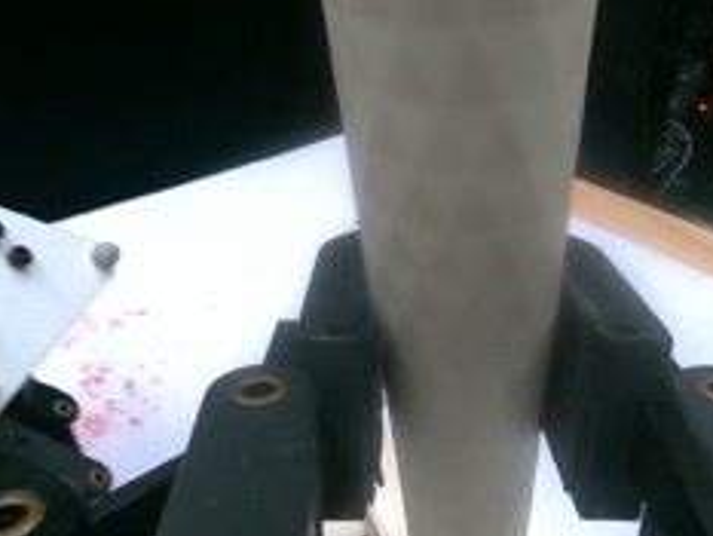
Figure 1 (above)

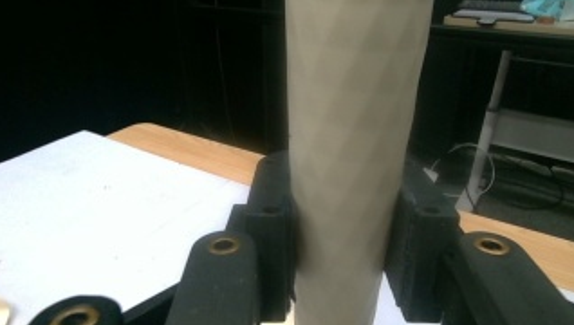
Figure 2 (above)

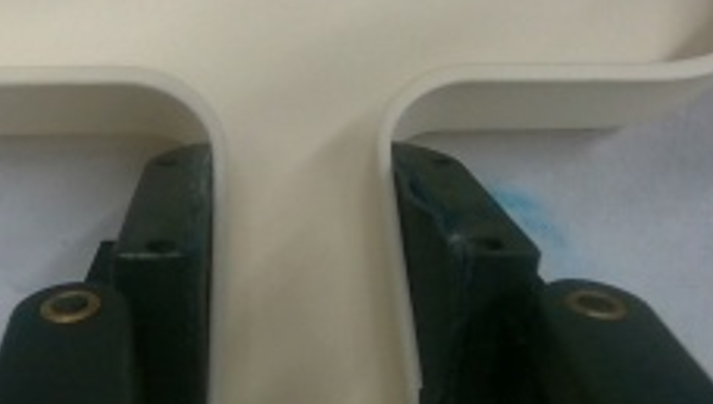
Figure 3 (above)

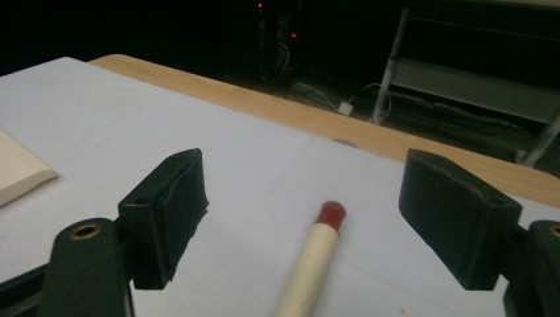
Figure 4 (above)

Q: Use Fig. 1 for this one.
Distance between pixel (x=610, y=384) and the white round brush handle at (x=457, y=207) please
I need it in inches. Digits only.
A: 1.1
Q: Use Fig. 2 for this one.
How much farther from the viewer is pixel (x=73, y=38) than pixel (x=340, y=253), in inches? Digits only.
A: 42.6
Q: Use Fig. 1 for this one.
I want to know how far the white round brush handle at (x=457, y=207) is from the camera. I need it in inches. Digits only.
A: 2.7
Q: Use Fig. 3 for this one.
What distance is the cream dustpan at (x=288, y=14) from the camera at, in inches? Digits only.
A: 4.9
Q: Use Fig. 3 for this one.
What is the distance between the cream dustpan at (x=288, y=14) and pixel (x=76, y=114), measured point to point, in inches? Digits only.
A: 1.7
